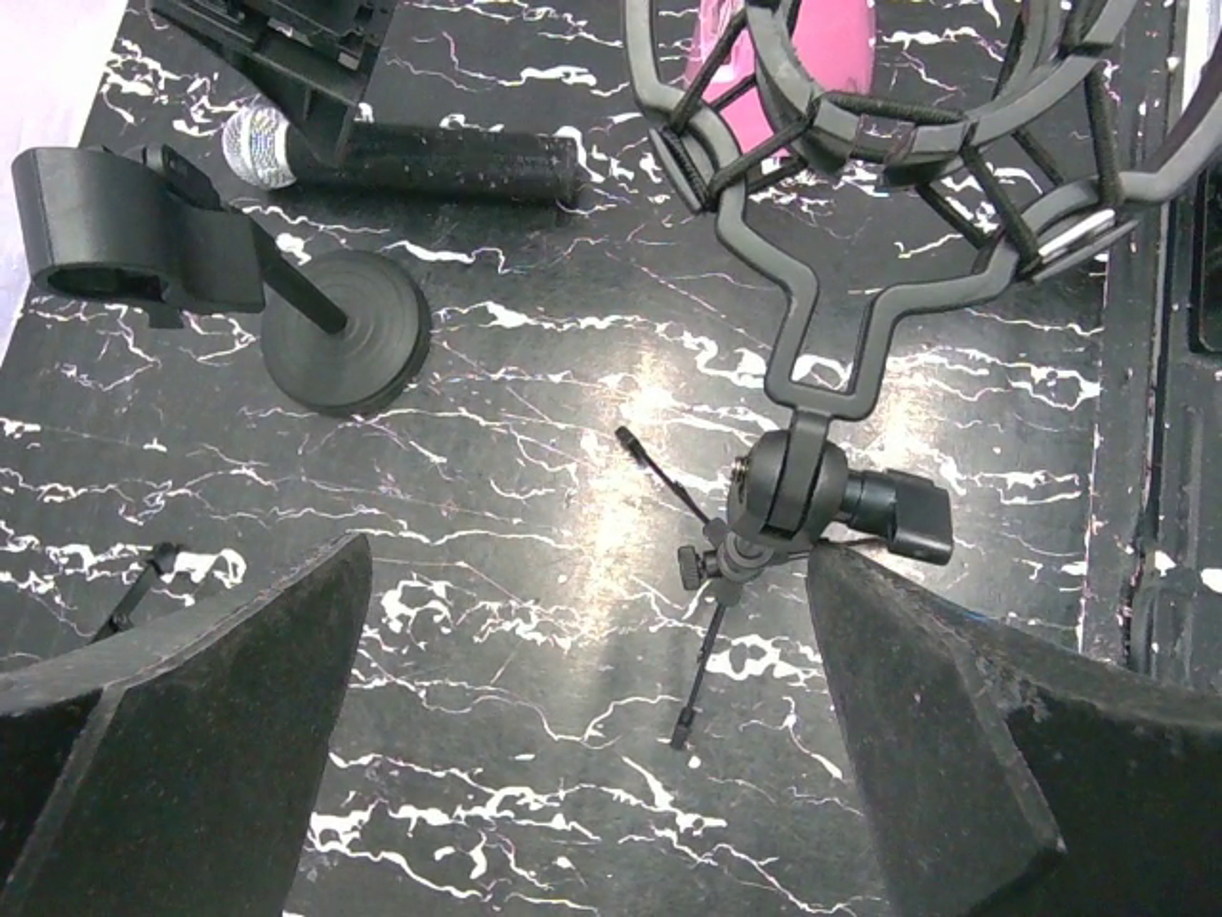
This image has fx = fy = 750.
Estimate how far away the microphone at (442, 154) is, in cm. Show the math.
Real size ≈ 22.8 cm
Opposite edges: (223, 145), (578, 161)
Size in pixels = √((578 - 223)² + (161 - 145)²) = 355 px
Depth = focal length · real size / size in pixels = 750 · 22.8 / 355 = 48.2 cm
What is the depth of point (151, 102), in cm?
54.1
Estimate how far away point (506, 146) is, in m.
0.469
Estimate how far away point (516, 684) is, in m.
0.433
